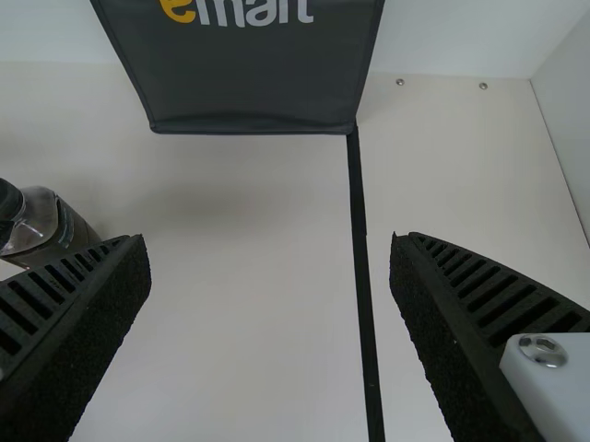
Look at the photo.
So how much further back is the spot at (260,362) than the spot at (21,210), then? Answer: approx. 3.5in
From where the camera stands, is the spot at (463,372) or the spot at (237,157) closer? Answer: the spot at (463,372)
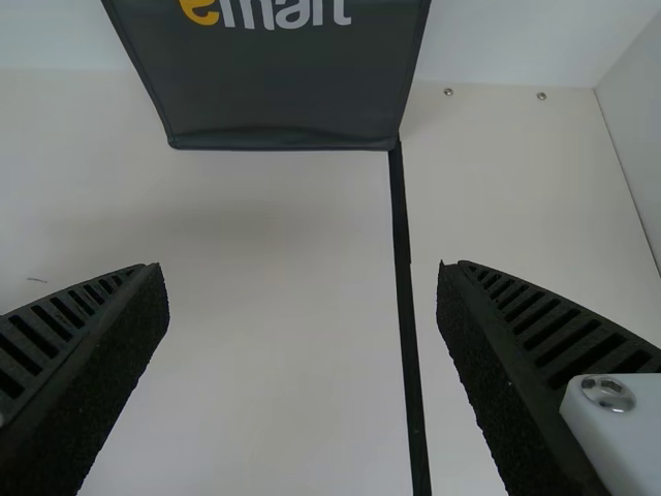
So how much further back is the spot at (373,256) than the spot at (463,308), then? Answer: approx. 14.9in
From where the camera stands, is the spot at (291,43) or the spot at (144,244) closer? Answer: the spot at (291,43)
